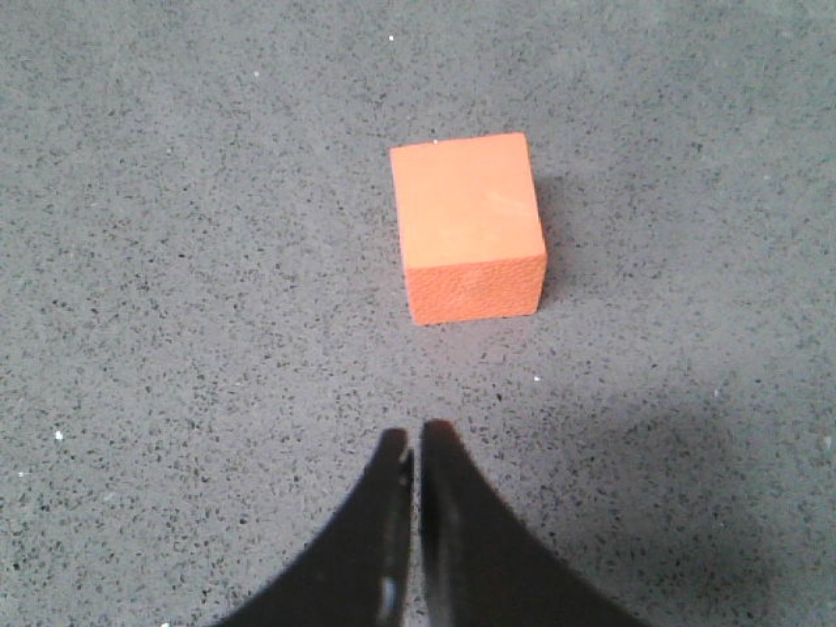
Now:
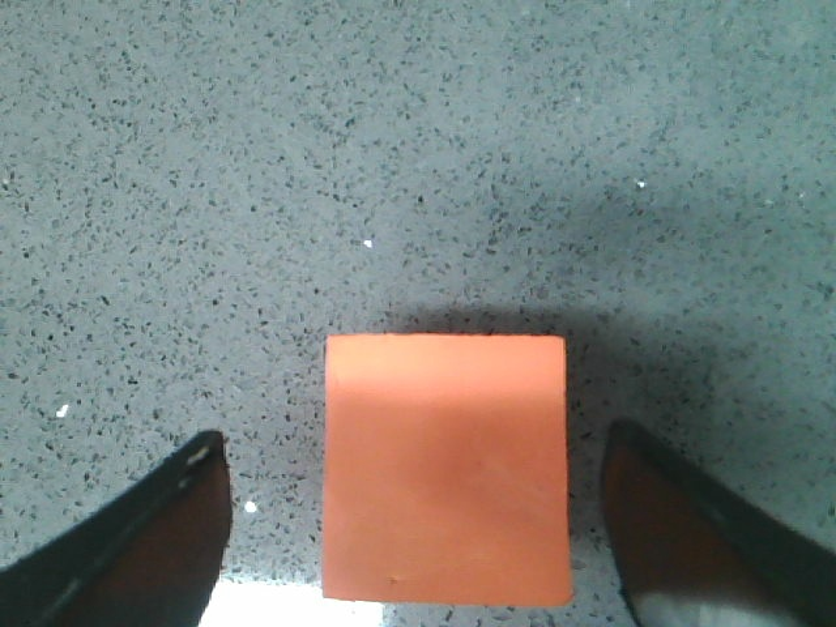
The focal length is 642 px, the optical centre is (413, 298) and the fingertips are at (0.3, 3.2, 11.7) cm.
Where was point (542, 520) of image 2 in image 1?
[523, 216]
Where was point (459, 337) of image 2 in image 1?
[465, 139]
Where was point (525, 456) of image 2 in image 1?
[509, 188]
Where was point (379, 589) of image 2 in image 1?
[437, 261]
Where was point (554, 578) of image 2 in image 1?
[534, 241]
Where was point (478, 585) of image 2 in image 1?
[492, 251]
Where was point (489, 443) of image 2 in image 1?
[488, 185]
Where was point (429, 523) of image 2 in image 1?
[460, 226]
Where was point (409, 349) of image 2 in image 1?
[438, 148]
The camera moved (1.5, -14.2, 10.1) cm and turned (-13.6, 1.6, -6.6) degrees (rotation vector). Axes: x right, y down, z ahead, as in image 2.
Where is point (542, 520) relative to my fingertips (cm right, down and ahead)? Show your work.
In image 1: (523, 216)
Lens distortion: small
With the camera's turn undone = (523, 216) rotated by (13.6, -1.6, 6.6) degrees = (529, 68)
Disparity in y = 68 - 520 = -452 px
Pixels from centre = 68 - 298 = -230 px
Depth = (focal length * move down - pixels from centre * move ahead) / disparity = (642 * (-14.2) - (-230) * 10.1) / (-452) = (-9116.4 - (-2323)) / (-452) = -6793.4 / (-452) = 15.0 cm
Right of the camera = (x - centre x) * depth / focal length = (542 - 413) * 15.0 / 642 = 3.0 cm
Down from the camera = (y - centre y) * depth / focal length = (520 - 298) * 15.0 / 642 = 5.2 cm
From the fingertips = (right, down, depth) - fingertips = (3.0, 5.2, 15.0) - (0.3, 3.2, 11.7) = (2.7, 2.0, 3.3) cm
Between the fingers? no
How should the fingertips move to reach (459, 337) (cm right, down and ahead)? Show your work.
In image 1: (465, 139)
Lens distortion: small
With the camera's turn undone = (465, 139) rotated by (13.6, -1.6, 6.6) degrees = (480, -28)
Disparity in y = -28 - 337 = -365 px
Pixels from centre = -28 - 298 = -326 px
Depth = (focal length * move down - pixels from centre * move ahead) / disparity = (642 * (-14.2) - (-326) * 10.1) / (-365) = (-9116.4 - (-3292.6)) / (-365) = -5823.8 / (-365) = 16.0 cm
Right of the camera = (x - centre x) * depth / focal length = (459 - 413) * 16.0 / 642 = 1.1 cm
Down from the camera = (y - centre y) * depth / focal length = (337 - 298) * 16.0 / 642 = 1.0 cm
From the fingertips = (right, down, depth) - fingertips = (1.1, 1.0, 16.0) - (0.3, 3.2, 11.7) = (0.8, -2.2, 4.3) cm
Between the fingers? no
